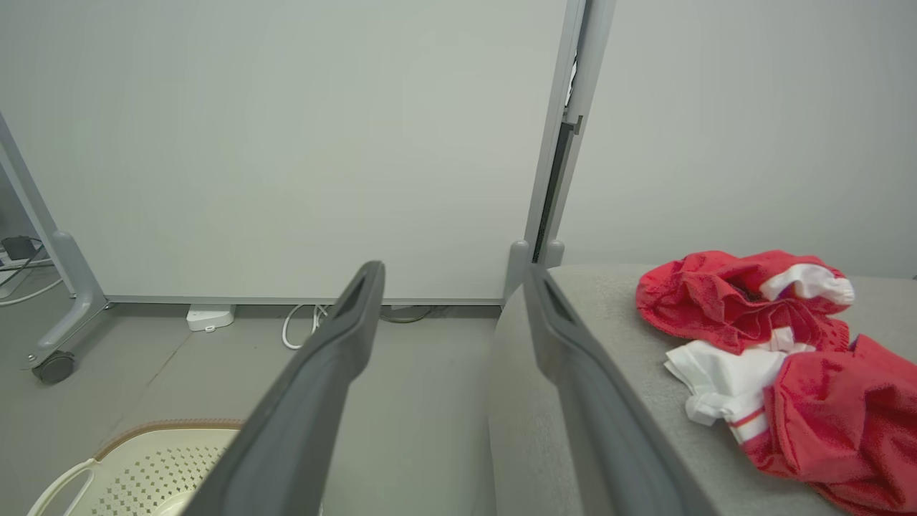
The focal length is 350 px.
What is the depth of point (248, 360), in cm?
74.1
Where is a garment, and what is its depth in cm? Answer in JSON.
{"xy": [718, 298], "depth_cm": 29.1}
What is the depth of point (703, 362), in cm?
28.6
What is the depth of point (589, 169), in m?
0.683
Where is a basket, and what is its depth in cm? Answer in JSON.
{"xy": [147, 470], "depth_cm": 45.6}
